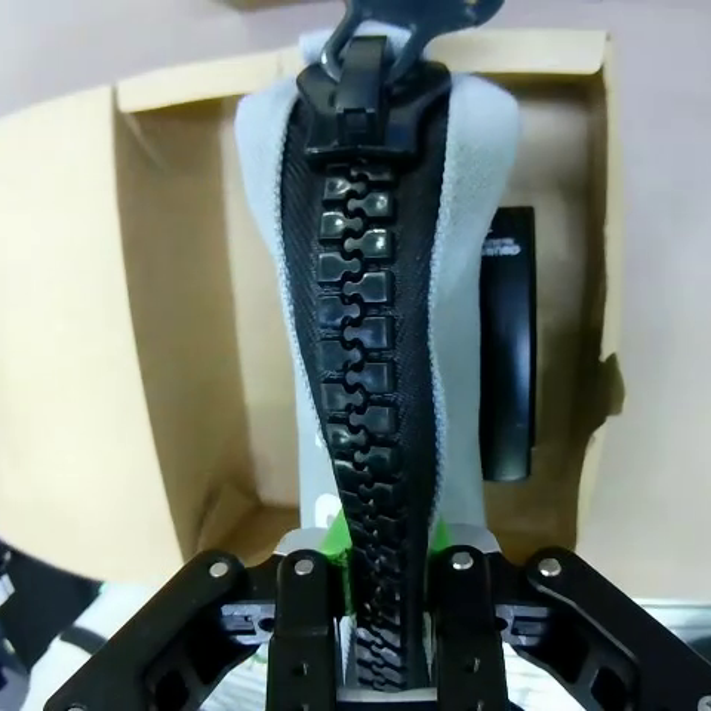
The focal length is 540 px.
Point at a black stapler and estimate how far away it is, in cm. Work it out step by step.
Location: (510, 348)
Opposite edges: (508, 208), (508, 480)
Span in pixels = 480 - 208 = 272 px
Physical span ≈ 11.2 cm
Depth = focal length * physical span / span in pixels = 540 * 11.2 / 272 = 22.2 cm
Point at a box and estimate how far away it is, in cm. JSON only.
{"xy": [172, 385], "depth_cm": 24.1}
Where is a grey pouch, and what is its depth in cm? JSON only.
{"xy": [482, 165], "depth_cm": 9.6}
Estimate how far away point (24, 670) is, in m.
1.53
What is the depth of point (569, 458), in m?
0.26
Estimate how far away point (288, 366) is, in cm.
29.3
